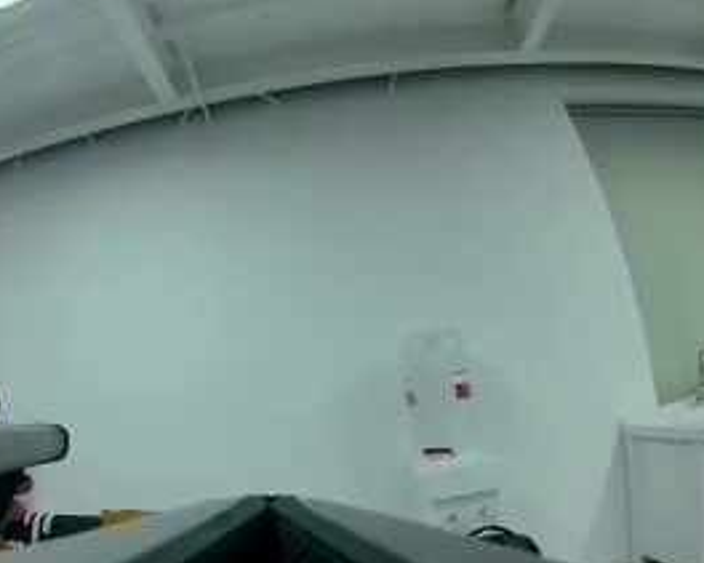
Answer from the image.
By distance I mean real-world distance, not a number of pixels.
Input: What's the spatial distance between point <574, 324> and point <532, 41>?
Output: Approx. 143.3 centimeters
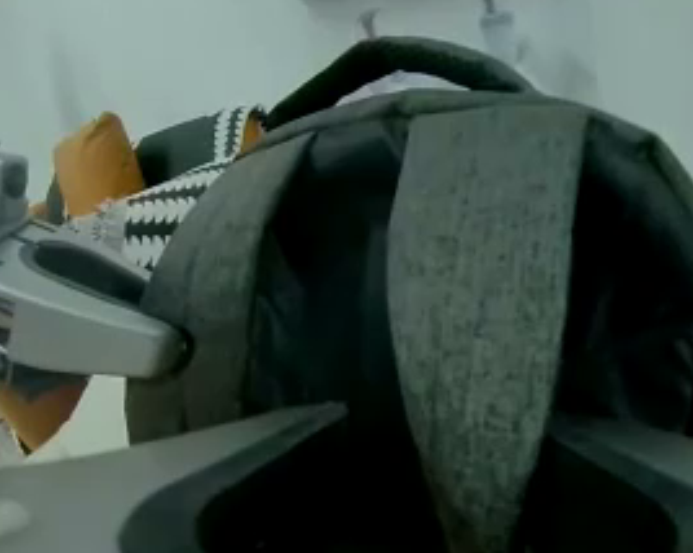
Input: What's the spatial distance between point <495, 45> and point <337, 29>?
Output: Approx. 14.9 centimeters
